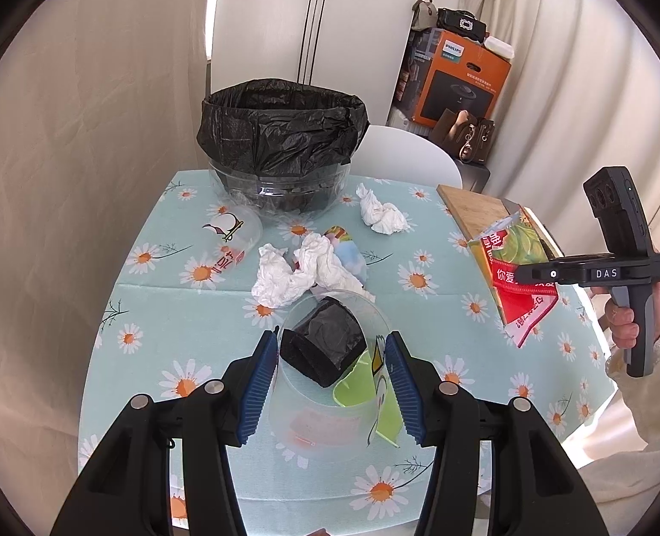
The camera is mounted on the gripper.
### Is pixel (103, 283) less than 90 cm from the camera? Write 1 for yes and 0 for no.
1

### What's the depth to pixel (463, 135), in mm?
Approx. 951 mm.

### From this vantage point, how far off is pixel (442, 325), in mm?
Approx. 327 mm.

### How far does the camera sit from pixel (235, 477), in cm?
Approx. 17.7 cm.

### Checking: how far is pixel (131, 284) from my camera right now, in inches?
Approx. 11.3 in.

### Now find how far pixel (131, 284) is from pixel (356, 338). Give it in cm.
Approx. 30.7 cm.

